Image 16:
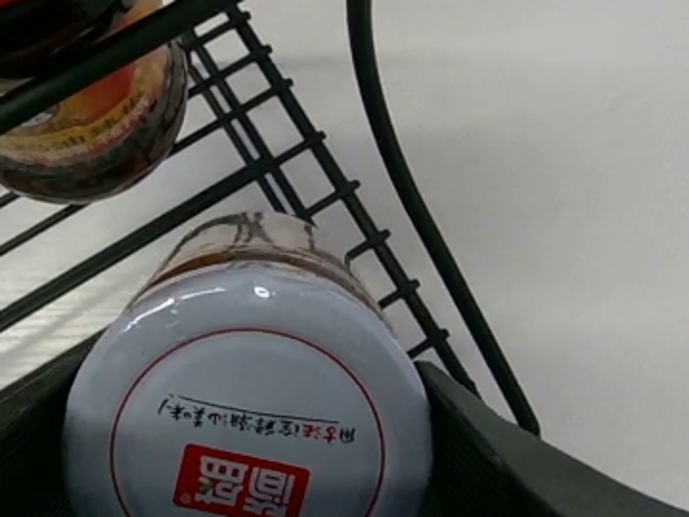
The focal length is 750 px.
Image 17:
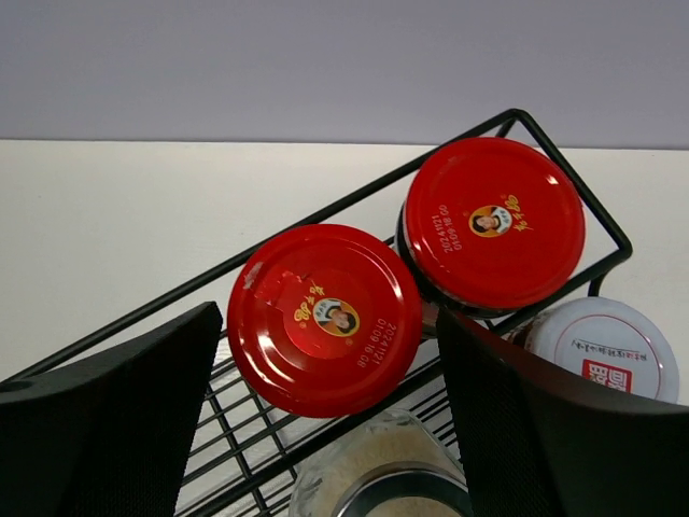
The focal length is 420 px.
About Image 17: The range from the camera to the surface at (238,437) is 38.2 centimeters.
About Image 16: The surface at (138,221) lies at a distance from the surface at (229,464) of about 25.6 centimeters.
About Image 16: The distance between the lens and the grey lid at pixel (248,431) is 11.2 centimeters.
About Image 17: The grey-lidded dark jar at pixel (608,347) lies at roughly 17.7 centimeters from the camera.
